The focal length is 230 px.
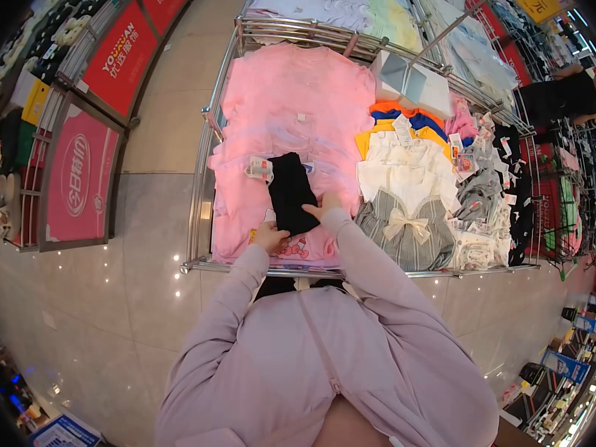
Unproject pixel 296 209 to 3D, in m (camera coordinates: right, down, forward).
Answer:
(-0.005, -0.034, 0.572)

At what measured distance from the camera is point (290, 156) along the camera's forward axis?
567 millimetres

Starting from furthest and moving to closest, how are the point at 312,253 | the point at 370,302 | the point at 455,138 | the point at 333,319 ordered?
the point at 455,138 > the point at 312,253 > the point at 370,302 > the point at 333,319

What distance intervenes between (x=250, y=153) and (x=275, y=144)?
69 millimetres

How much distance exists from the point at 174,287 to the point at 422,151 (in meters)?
1.544

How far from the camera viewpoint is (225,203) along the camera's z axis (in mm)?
567

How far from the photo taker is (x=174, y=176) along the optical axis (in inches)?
53.30

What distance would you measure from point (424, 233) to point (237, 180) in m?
0.567

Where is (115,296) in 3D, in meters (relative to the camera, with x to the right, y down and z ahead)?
(-1.316, 0.515, 1.188)

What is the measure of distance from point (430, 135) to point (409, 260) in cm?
42.6

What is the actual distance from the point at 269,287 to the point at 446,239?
93.2 cm

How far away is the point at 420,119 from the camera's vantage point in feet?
2.065

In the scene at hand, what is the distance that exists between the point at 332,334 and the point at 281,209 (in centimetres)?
33.5

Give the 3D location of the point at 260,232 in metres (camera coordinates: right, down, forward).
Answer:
(-0.085, 0.020, 0.510)

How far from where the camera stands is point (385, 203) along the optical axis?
623mm

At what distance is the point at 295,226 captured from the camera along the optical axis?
22.75 inches

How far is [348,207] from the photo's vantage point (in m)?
0.591

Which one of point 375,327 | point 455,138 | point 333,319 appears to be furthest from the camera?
point 455,138

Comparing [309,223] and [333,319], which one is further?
[309,223]

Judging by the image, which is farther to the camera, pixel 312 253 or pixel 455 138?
pixel 455 138

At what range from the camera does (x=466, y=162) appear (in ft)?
2.068

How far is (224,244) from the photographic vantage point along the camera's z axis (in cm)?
57.3

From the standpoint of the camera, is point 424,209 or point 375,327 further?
point 424,209
